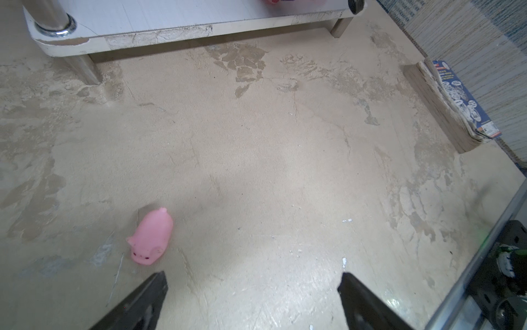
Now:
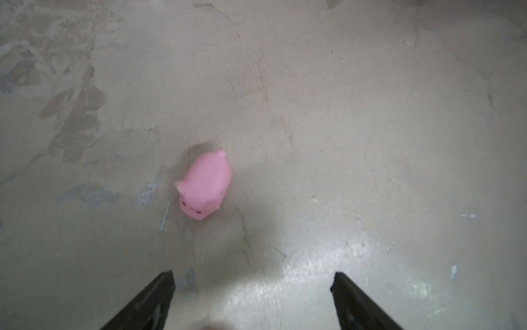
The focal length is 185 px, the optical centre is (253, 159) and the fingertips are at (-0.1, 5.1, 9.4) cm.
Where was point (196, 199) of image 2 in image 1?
[144, 248]
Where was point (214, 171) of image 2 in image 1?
[157, 224]
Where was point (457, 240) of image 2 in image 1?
[342, 239]
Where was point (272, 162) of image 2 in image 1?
[205, 208]
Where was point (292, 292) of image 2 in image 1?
[230, 307]
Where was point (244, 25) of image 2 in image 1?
[177, 114]
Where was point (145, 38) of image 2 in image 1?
[99, 132]
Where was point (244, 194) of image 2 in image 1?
[186, 237]
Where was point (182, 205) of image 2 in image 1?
[133, 255]
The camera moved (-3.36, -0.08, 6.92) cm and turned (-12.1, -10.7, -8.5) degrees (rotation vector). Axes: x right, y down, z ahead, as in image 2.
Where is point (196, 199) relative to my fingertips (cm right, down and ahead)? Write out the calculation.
In image 1: (144, 248)
Lens distortion: small
Without the rotation = (144, 248) rotated by (12.1, 10.7, 8.5) degrees = (184, 187)
Parallax in x = 184 − 196 = -12 px
Pixels from centre = 184 − 253 = -69 px
Depth = (focal length × move right − pixels from centre × move ahead) ÷ parallax = (185 × (-3.36) − (-69) × 6.92) ÷ (-12) = (-621.6 − (-477.48)) ÷ (-12) = -144.12 ÷ (-12) = 12.0 cm
Right of the camera = (x − centre x) × depth ÷ focal length = (196 − 253) × 12.0 ÷ 185 = -3.7 cm
Down from the camera = (y − centre y) × depth ÷ focal length = (199 − 159) × 12.0 ÷ 185 = 2.6 cm
Offset = (right, down, depth) − fingertips = (-3.7, 2.6, 12.0) − (-0.1, 5.1, 9.4) = (-3.6, -2.5, 2.6) cm
Between the fingers? no
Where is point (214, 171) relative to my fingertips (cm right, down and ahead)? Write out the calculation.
In image 1: (157, 224)
Lens distortion: small
Without the rotation = (157, 224) rotated by (12.1, 10.7, 8.5) degrees = (196, 169)
Parallax in x = 196 − 214 = -18 px
Pixels from centre = 196 − 253 = -57 px
Depth = (focal length × move right − pixels from centre × move ahead) ÷ parallax = (185 × (-3.36) − (-57) × 6.92) ÷ (-18) = (-621.6 − (-394.44)) ÷ (-18) = -227.16 ÷ (-18) = 12.6 cm
Right of the camera = (x − centre x) × depth ÷ focal length = (214 − 253) × 12.6 ÷ 185 = -2.7 cm
Down from the camera = (y − centre y) × depth ÷ focal length = (171 − 159) × 12.6 ÷ 185 = 0.8 cm
Offset = (right, down, depth) − fingertips = (-2.7, 0.8, 12.6) − (-0.1, 5.1, 9.4) = (-2.6, -4.3, 3.2) cm
Between the fingers? no
